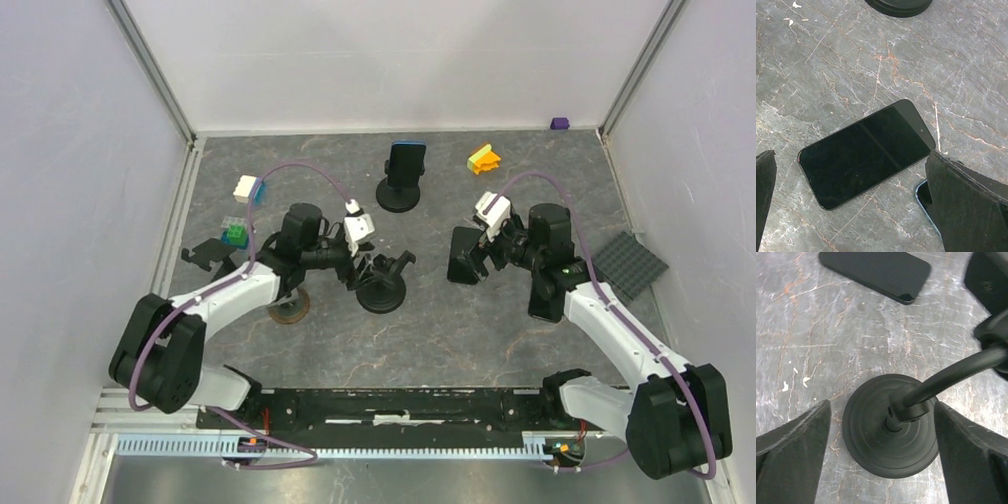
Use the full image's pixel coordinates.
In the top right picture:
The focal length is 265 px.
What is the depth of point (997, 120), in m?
0.334
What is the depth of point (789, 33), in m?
0.314
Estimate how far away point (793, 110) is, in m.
0.293
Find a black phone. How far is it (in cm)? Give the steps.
Position in the image: (868, 152)
Edges: (808, 183), (925, 124)
Span in the image = sqrt((925 - 808)^2 + (183 - 124)^2) = 131 px
Real span ≈ 14.6 cm
Distance from the camera = focal length * real span / span in the image = 265 * 14.6 / 131 = 29.5 cm
